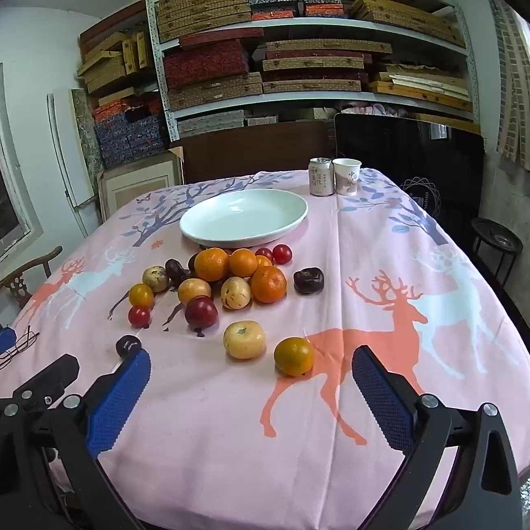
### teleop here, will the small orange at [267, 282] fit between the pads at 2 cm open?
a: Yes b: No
b

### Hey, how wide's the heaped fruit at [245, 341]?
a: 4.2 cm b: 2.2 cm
a

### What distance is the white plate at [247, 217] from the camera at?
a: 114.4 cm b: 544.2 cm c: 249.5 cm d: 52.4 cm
d

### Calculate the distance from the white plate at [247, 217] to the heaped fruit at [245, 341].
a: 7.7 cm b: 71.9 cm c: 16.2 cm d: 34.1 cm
d

